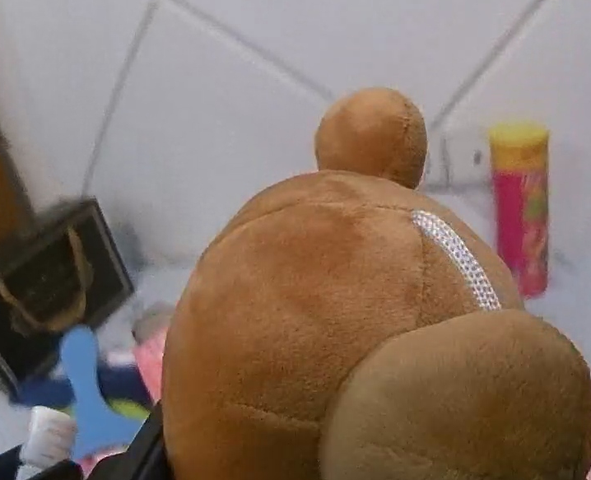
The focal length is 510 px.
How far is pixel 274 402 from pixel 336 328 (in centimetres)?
1.5

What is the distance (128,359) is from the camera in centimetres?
58.6

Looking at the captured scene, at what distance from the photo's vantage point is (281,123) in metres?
0.69

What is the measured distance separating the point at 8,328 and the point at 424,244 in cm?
69.0

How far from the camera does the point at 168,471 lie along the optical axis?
0.09 m

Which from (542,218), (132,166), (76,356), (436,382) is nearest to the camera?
(436,382)

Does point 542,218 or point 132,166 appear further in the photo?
point 132,166

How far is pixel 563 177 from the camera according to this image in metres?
0.59

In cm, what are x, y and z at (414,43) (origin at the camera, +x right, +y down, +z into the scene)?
(14.1, -24.2, 57.9)

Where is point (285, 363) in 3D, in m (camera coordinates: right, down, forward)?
(-0.002, 0.019, 0.077)

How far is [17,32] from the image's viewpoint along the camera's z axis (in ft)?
2.43

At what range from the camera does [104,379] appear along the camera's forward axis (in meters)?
0.56

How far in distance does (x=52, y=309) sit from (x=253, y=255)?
2.267 ft

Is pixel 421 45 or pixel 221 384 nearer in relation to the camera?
pixel 221 384

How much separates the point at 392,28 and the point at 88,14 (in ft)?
1.51

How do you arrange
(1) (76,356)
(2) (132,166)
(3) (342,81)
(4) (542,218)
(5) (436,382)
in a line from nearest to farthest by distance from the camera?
(5) (436,382) < (4) (542,218) < (1) (76,356) < (3) (342,81) < (2) (132,166)

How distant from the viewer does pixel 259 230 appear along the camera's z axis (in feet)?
0.30

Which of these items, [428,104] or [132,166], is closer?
[428,104]

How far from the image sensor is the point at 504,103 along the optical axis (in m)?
0.58

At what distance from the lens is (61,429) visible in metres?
0.23

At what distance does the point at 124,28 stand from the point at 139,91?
0.10m

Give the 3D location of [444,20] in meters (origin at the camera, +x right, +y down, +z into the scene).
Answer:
(0.173, -0.266, 0.553)
